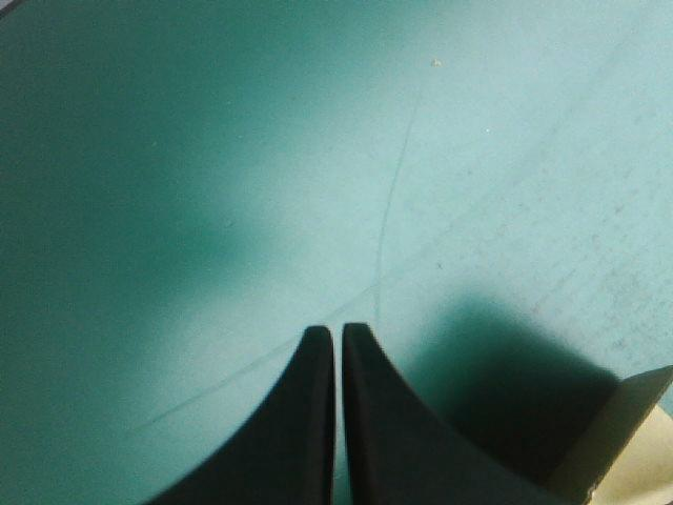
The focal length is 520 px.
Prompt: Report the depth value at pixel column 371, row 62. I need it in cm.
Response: 25.3cm.

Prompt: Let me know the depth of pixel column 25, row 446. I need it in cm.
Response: 22.3cm.

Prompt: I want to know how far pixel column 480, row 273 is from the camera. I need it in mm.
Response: 279mm.

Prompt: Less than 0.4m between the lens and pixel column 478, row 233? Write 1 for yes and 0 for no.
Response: 1

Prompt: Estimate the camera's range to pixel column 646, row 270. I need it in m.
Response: 0.310m.

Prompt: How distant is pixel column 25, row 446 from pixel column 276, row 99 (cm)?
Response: 18.6cm.

